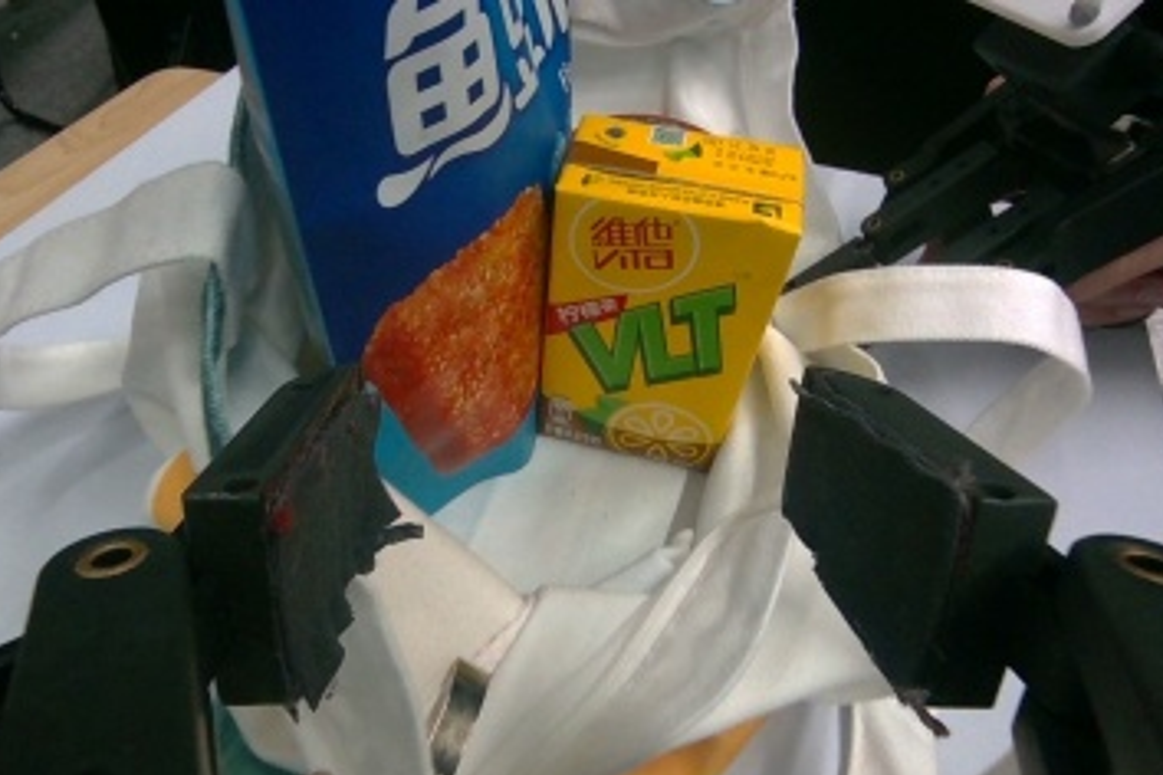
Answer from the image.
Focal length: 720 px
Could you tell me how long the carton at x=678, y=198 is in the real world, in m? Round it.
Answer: Roughly 0.11 metres.
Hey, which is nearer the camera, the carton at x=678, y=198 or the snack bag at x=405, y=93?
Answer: The snack bag, by the look of it.
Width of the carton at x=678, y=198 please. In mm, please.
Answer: It's about 61 millimetres across.
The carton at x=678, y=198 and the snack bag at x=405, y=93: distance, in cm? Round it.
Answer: It comes to 8 centimetres.
